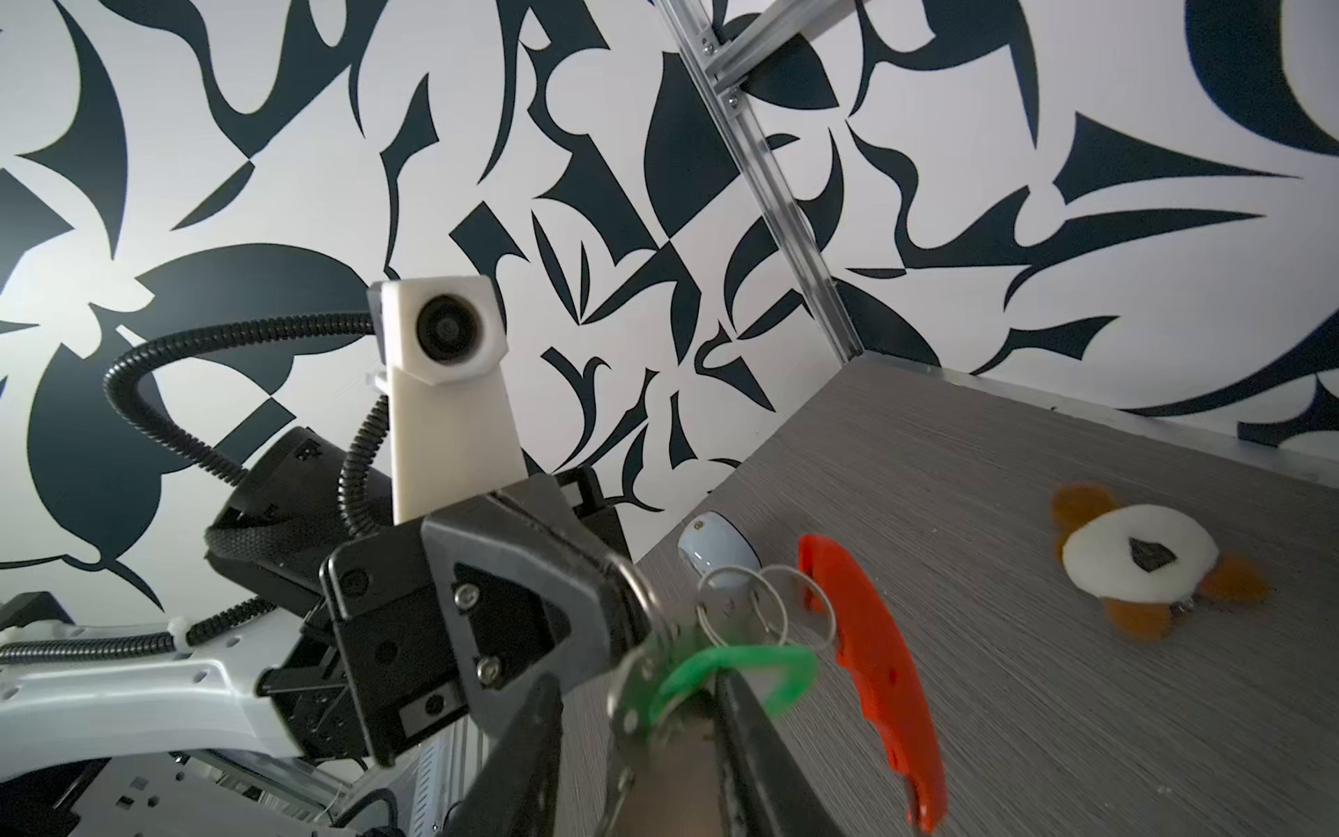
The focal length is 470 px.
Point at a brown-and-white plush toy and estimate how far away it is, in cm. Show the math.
Pixel: (1137, 556)
Opposite edges: (1108, 618), (1183, 513)
Size in pixels = sqrt((1183 - 1108)^2 + (618 - 513)^2) = 129 px
Real size ≈ 8.1 cm
Distance from the camera = focal length * real size / size in pixels = 470 * 8.1 / 129 = 29.5 cm
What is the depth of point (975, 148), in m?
0.40
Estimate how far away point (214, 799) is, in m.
0.34
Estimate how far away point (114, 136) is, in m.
0.45
